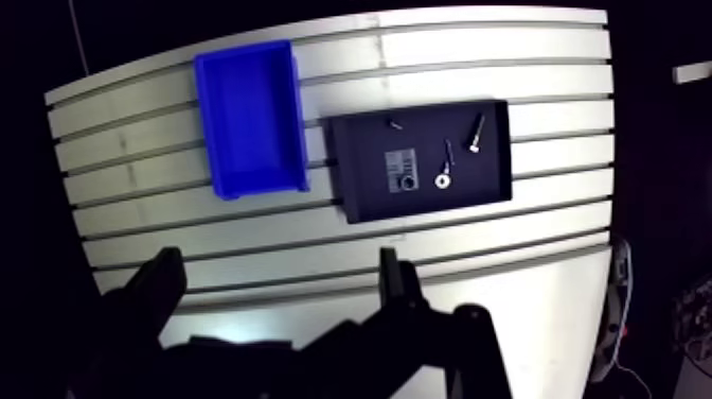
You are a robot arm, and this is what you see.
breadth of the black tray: 12.9 cm.
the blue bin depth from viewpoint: 45.1 cm.
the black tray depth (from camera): 47.7 cm.
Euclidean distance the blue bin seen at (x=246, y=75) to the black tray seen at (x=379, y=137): 17.5 cm.
